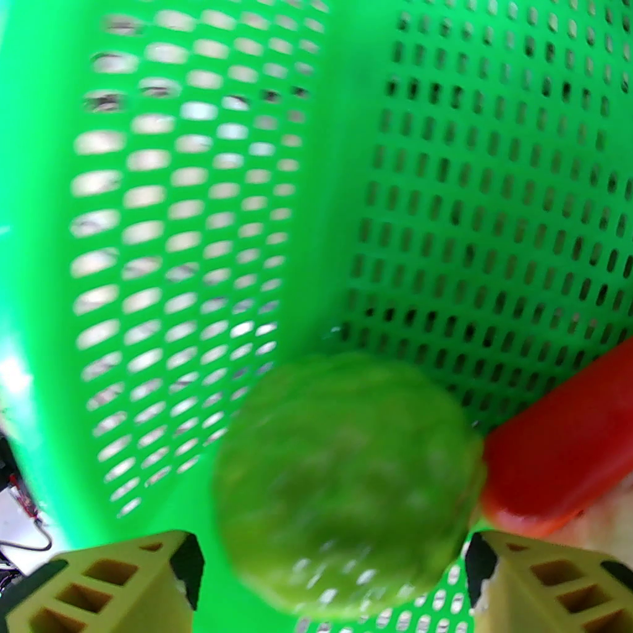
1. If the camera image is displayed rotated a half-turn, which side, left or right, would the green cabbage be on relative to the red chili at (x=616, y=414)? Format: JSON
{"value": "right"}
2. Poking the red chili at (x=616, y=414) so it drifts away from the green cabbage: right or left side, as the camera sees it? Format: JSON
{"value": "left"}
